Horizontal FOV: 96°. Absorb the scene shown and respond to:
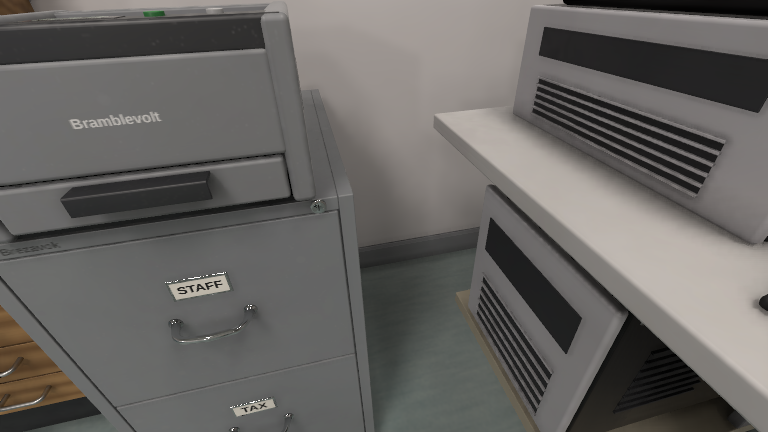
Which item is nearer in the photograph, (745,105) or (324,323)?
(745,105)

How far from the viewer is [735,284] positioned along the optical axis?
270 mm

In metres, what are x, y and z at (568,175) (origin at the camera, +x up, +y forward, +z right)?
(0.050, 0.428, 0.228)

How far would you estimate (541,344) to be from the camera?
444 millimetres

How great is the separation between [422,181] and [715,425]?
93.8cm

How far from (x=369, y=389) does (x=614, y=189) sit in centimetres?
61.7

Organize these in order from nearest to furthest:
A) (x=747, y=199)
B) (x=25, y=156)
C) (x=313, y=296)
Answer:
1. (x=747, y=199)
2. (x=25, y=156)
3. (x=313, y=296)

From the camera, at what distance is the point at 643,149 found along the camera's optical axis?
38.6 centimetres

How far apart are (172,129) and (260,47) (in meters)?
0.13

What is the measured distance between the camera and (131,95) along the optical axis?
1.121 feet

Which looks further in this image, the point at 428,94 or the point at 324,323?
the point at 428,94

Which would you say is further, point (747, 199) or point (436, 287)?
point (436, 287)

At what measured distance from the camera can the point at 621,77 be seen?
0.40 meters

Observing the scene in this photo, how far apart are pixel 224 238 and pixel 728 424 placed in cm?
74.7

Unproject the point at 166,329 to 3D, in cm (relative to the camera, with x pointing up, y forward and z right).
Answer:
(-17.5, 53.2, -33.5)

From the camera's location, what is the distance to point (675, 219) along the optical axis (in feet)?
1.13

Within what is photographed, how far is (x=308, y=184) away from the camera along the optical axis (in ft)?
1.44

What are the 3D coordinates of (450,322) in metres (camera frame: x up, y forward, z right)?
(-0.358, 1.164, 0.224)

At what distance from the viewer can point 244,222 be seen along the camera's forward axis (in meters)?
0.47

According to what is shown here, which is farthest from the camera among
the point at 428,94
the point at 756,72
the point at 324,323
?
the point at 428,94

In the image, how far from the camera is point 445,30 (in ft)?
3.28

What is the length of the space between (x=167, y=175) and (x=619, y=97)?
0.53 meters

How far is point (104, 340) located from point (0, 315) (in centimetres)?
34.0
